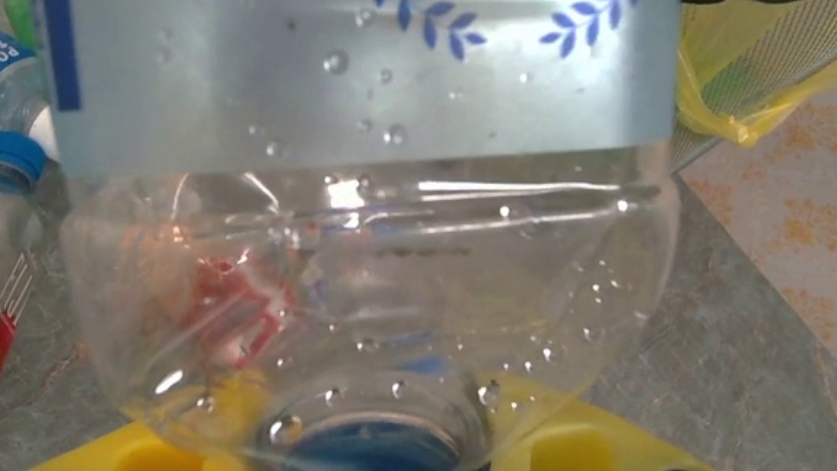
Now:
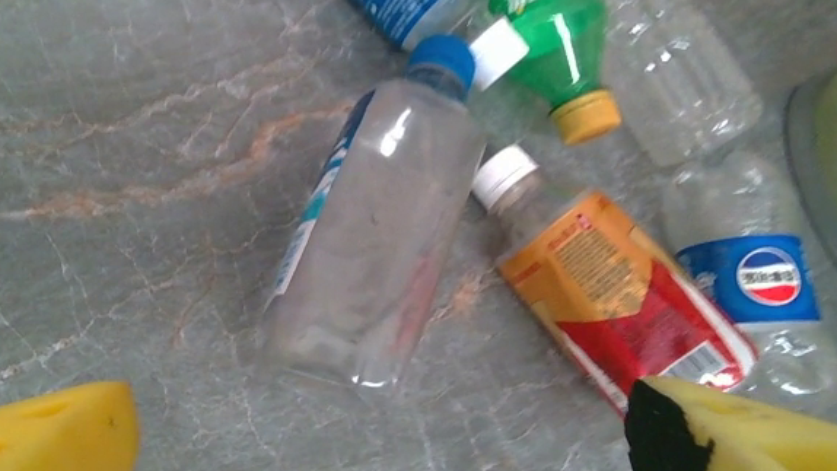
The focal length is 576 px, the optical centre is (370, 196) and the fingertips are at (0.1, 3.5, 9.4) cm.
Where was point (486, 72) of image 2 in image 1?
[51, 149]
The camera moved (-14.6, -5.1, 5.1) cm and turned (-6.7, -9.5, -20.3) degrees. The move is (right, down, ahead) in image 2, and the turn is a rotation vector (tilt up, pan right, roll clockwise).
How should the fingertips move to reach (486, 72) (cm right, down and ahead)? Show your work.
In image 1: (51, 149)
Lens distortion: small
With the camera's turn undone = (51, 149) rotated by (6.7, 9.5, 20.3) degrees = (203, 0)
Shift in x = 203 - 486 = -283 px
Pixels from centre = 203 - 370 = -167 px
Depth = (focal length × move right - pixels from centre × move ahead) / shift = (576 × (-14.6) - (-167) × 5.1) / (-283) = (-8409.6 - (-851.7)) / (-283) = -7557.9 / (-283) = 26.7 cm
Right of the camera = (x - centre x) × depth / focal length = (486 - 370) × 26.7 / 576 = 5.4 cm
Down from the camera = (y - centre y) × depth / focal length = (72 - 196) × 26.7 / 576 = -5.7 cm
Offset = (right, down, depth) - fingertips = (5.4, -5.7, 26.7) - (0.1, 3.5, 9.4) = (5.3, -9.2, 17.3) cm
Would the fingertips close on that exact spot? no
